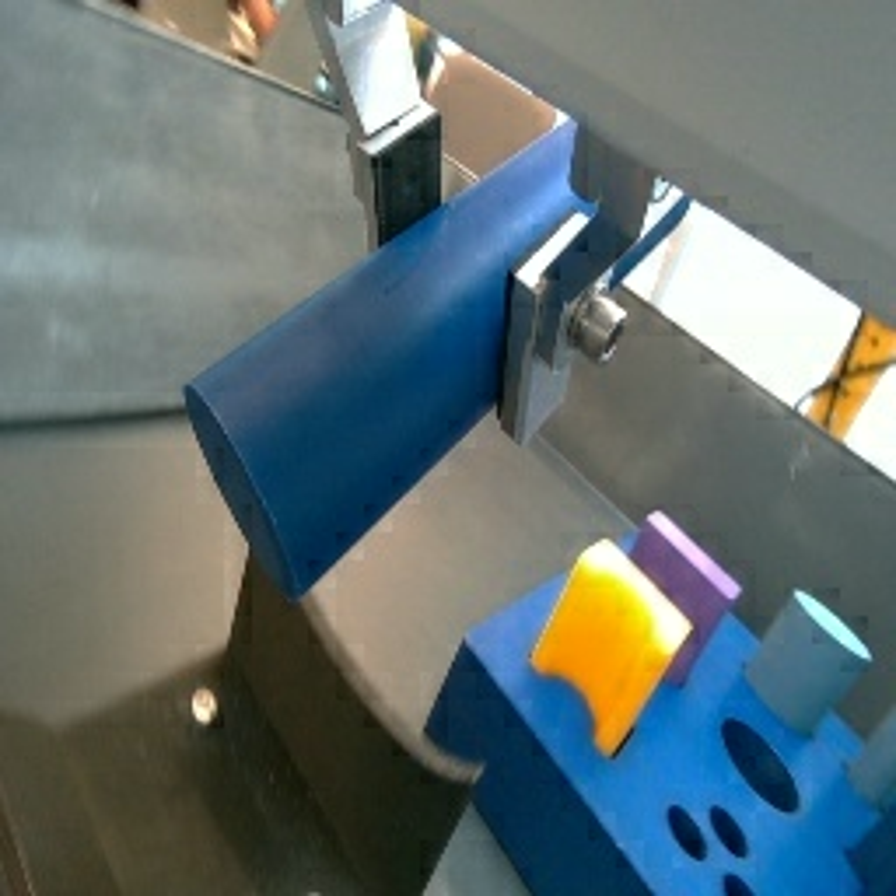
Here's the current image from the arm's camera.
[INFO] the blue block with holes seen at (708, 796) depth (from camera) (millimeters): 252
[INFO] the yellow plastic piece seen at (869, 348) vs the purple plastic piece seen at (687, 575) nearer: purple plastic piece
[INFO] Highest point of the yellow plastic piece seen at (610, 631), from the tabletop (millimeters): 93
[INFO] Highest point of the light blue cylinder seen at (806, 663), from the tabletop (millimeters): 91
